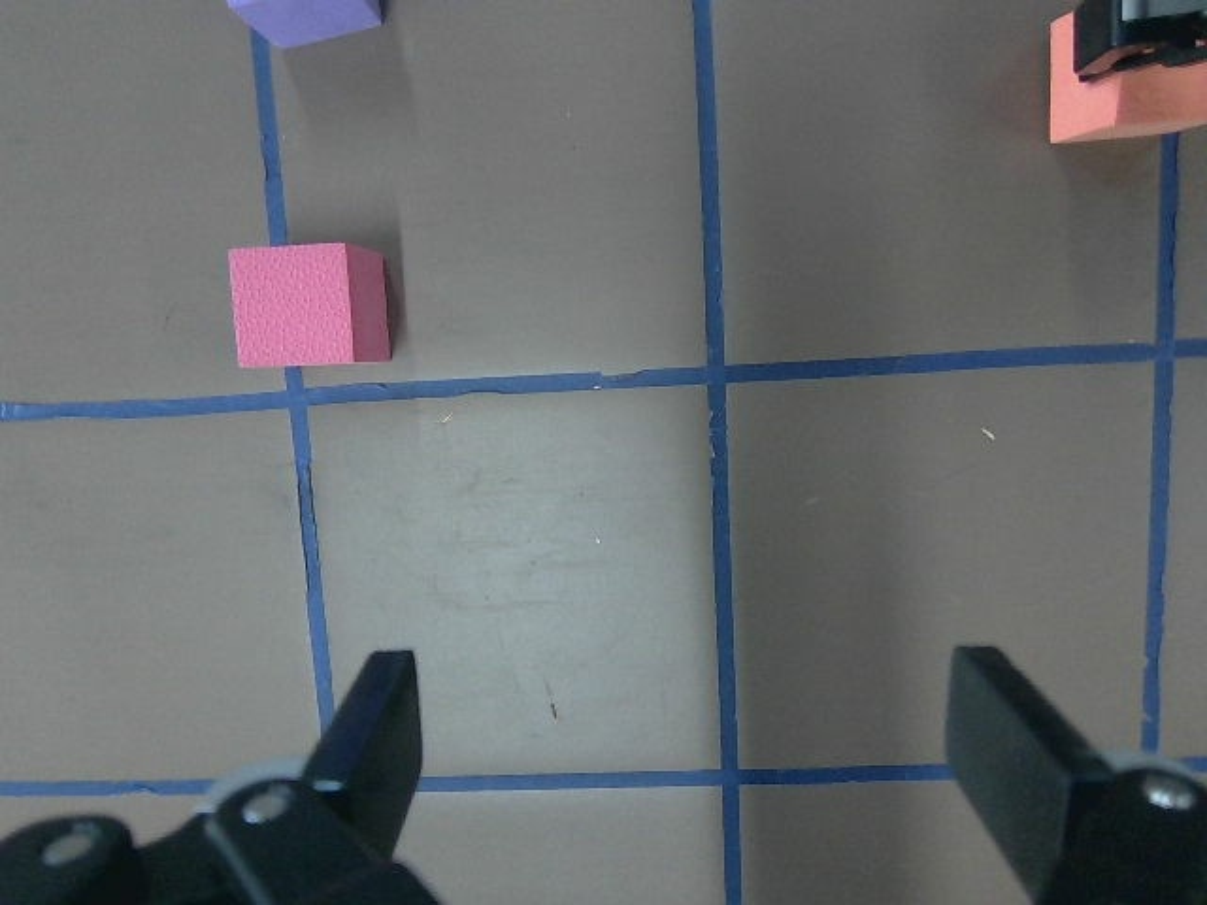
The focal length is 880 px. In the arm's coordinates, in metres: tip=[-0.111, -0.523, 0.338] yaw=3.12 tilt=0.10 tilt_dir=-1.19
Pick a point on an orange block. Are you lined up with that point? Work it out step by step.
Orange block: pixel (1155, 98)
Spot straight below the gripper: (678, 448)
Gap right in the image ~ 0.217 m
Gap up in the image ~ 0.165 m
Image right, in the arm's axes = (cos(yaw), sin(yaw)) = (cos(3.12), sin(3.12)) = (-1.000, 0.022)
Image up, in the arm's axes = (-sin(yaw), cos(yaw)) = (-0.022, -1.000)
Move = gap right * image right + gap up * image up = 0.217 * (-1.000, 0.022) + 0.165 * (-0.022, -1.000) = (-0.221, -0.160) m
Goal = tip + move = (-0.111, -0.523) + (-0.221, -0.160) = (-0.332, -0.683) m
Distance to move = sqrt((-0.221)**2 + (-0.160)**2) = 0.273 m
Lined up (within 0.02 m)? 0.273 >= 0.02, so no
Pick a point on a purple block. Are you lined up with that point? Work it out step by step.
Purple block: pixel (291, 32)
Spot straight below the gripper: (678, 448)
Gap right in the image ~ -0.201 m
Gap up in the image ~ 0.226 m
Image right, in the arm's axes = (cos(yaw), sin(yaw)) = (cos(3.12), sin(3.12)) = (-1.000, 0.022)
Image up, in the arm's axes = (-sin(yaw), cos(yaw)) = (-0.022, -1.000)
Move = gap right * image right + gap up * image up = -0.201 * (-1.000, 0.022) + 0.226 * (-0.022, -1.000) = (0.196, -0.230) m
Goal = tip + move = (-0.111, -0.523) + (0.196, -0.230) = (0.085, -0.753) m
Distance to move = sqrt(0.196**2 + (-0.230)**2) = 0.302 m
Lined up (within 0.02 m)? 0.302 >= 0.02, so no
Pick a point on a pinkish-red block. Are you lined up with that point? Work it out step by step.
Pinkish-red block: pixel (308, 300)
Spot straight below the gripper: (678, 448)
Gap right in the image ~ -0.184 m
Gap up in the image ~ 0.083 m
Image right, in the arm's axes = (cos(yaw), sin(yaw)) = (cos(3.12), sin(3.12)) = (-1.000, 0.022)
Image up, in the arm's axes = (-sin(yaw), cos(yaw)) = (-0.022, -1.000)
Move = gap right * image right + gap up * image up = -0.184 * (-1.000, 0.022) + 0.083 * (-0.022, -1.000) = (0.182, -0.087) m
Goal = tip + move = (-0.111, -0.523) + (0.182, -0.087) = (0.071, -0.610) m
Distance to move = sqrt(0.182**2 + (-0.087)**2) = 0.202 m
Lined up (within 0.02 m)? 0.202 >= 0.02, so no
